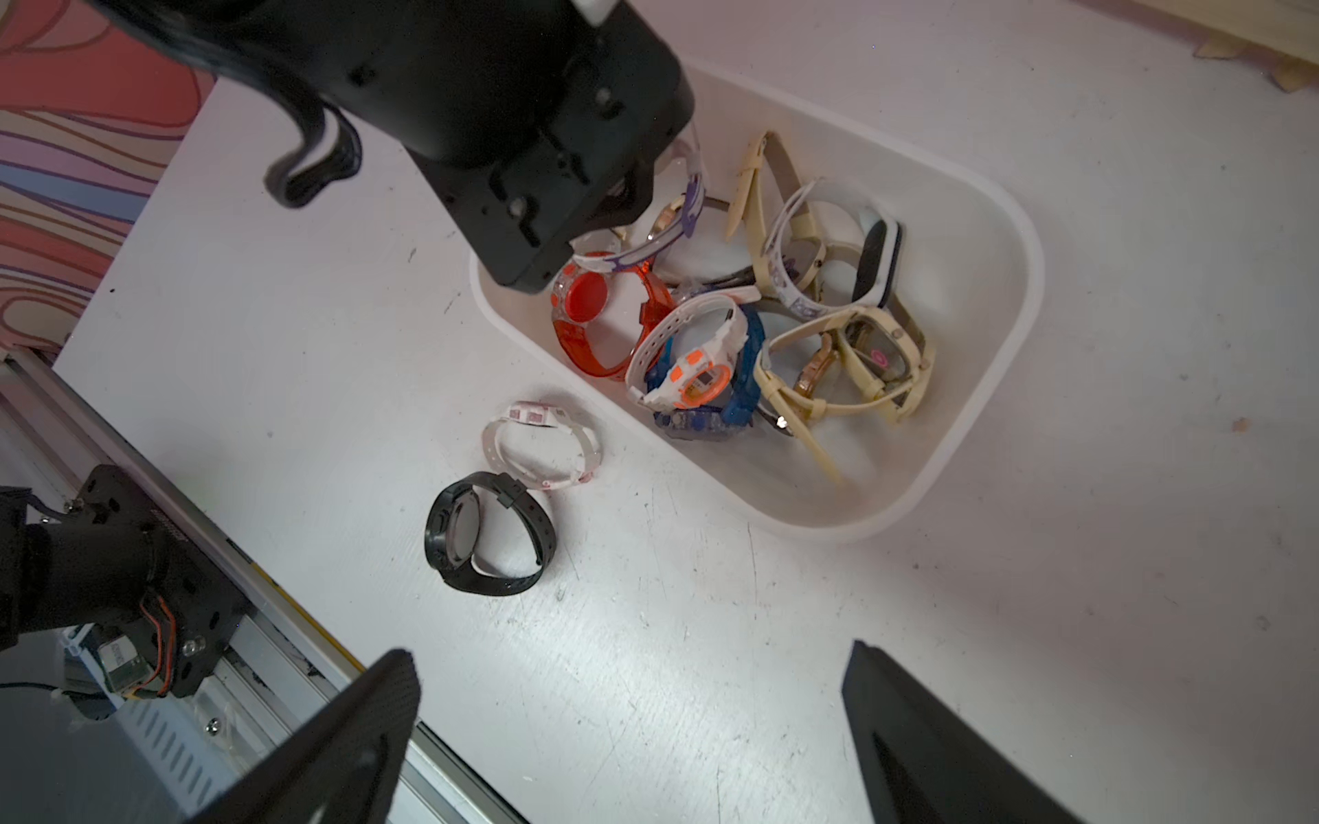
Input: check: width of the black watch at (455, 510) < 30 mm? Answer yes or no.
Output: No.
